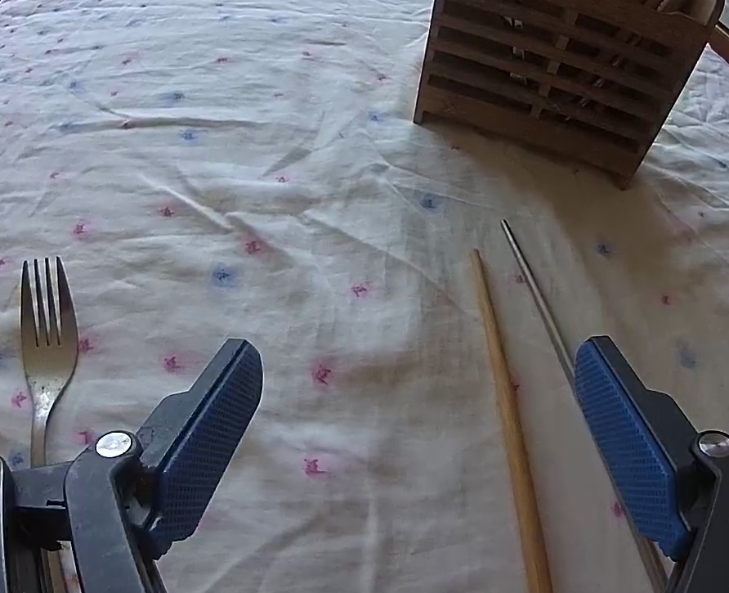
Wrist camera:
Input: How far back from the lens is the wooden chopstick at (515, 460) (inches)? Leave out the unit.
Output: 7
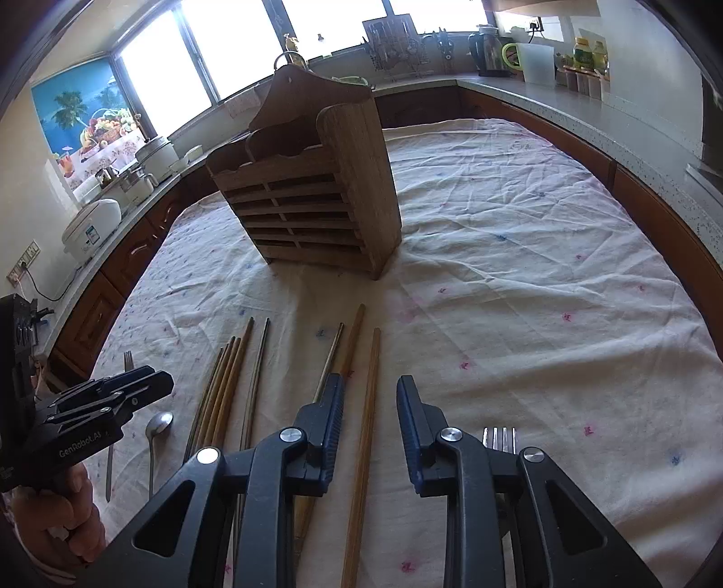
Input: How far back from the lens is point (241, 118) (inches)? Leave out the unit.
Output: 53
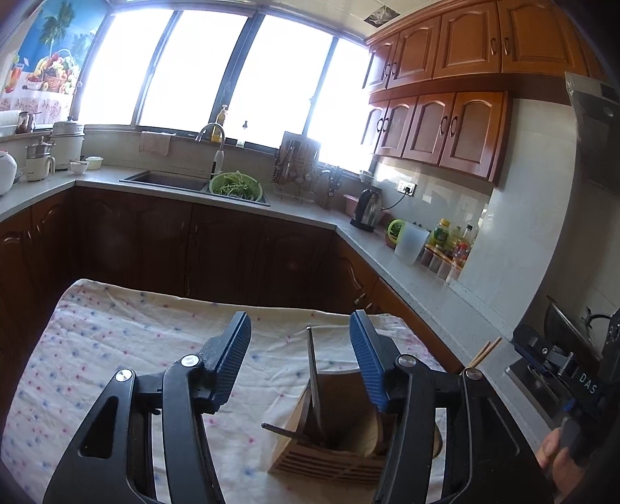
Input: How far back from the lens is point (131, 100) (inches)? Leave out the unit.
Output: 47
